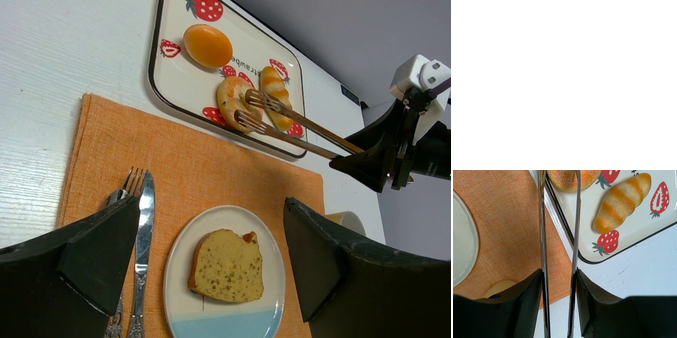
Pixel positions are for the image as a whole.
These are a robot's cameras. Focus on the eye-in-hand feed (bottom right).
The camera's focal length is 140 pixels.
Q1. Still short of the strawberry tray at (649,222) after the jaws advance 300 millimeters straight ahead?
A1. no

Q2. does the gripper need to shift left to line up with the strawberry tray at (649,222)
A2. no

